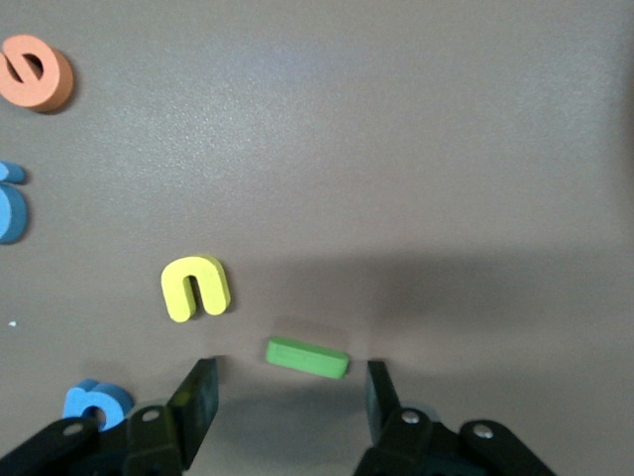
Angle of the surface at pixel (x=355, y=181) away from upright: 90°
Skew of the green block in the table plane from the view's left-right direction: 14°
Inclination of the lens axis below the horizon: 85°
